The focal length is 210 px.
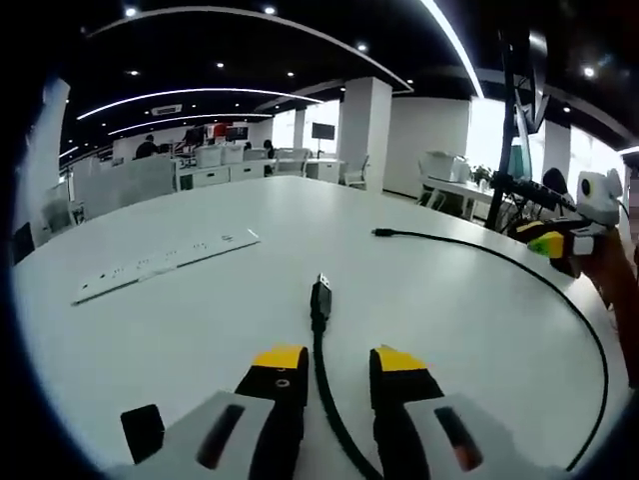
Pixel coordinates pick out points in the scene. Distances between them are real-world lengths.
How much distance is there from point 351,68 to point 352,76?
1.382ft

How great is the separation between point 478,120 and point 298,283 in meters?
4.786

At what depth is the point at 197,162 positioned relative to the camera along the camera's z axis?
1900 millimetres

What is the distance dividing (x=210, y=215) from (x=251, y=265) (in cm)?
23.4

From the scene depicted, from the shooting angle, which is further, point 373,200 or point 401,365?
point 373,200

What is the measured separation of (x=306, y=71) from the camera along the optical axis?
318.3 centimetres

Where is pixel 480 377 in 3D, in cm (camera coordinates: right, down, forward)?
(10.4, 9.2, 10.0)

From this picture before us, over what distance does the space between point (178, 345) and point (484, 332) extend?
0.248m

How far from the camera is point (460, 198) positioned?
6.668 feet

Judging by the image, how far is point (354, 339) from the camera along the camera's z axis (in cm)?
14.0

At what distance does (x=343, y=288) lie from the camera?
0.196 m

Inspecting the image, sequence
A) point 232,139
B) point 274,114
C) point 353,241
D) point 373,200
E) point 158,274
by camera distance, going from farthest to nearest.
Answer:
point 274,114, point 232,139, point 373,200, point 353,241, point 158,274

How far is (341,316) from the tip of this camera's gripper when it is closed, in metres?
0.039

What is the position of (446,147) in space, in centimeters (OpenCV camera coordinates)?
(239.9, -211.4, 365.0)

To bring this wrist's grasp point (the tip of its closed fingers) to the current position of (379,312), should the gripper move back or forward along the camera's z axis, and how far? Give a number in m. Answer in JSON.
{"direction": "forward", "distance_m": 0.043}

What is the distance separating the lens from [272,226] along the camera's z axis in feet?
1.076

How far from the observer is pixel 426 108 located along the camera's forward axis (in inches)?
143.36

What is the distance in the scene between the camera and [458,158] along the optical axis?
67.52 inches

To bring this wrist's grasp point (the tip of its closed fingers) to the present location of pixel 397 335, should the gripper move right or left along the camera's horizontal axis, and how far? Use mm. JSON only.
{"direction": "right", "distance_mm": 51}

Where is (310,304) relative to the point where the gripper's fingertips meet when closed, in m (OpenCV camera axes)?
(-0.016, -0.005, 0.036)

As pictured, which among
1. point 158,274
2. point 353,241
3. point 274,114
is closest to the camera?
point 158,274

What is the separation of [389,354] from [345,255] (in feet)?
0.548

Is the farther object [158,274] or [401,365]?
[158,274]

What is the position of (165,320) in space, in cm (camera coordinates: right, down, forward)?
(-14.2, 6.2, 12.6)

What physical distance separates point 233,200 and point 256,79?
486.4cm

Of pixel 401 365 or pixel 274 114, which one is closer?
pixel 401 365

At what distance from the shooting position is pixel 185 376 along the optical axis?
90 mm
